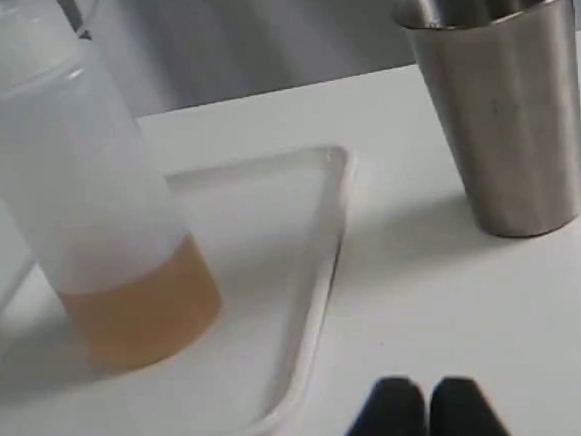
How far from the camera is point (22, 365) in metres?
0.492

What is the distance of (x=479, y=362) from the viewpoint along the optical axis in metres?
0.386

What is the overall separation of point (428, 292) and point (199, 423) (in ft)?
0.409

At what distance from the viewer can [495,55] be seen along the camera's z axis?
38.8cm

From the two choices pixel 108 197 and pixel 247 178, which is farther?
pixel 247 178

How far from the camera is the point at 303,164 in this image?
609 millimetres

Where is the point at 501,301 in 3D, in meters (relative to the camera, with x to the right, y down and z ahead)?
(0.099, 0.040, 0.418)

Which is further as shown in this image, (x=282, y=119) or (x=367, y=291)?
(x=282, y=119)

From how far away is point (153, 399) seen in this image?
0.436 metres

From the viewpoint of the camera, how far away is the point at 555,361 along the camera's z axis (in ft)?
1.219

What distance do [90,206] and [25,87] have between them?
5.8 cm

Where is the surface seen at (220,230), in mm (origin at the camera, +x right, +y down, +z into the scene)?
(-42, 8, 564)

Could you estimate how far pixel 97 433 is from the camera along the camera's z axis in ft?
1.393

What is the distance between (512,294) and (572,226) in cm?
5.9

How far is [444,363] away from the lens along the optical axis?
393 mm

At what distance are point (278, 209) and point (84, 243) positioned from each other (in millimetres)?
160

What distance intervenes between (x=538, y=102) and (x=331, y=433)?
17.4 centimetres

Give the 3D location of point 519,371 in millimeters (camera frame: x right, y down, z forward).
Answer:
(97, 65, 372)

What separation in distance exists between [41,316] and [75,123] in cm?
16.3

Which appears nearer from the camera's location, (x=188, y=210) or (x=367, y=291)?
(x=367, y=291)

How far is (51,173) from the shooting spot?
414mm
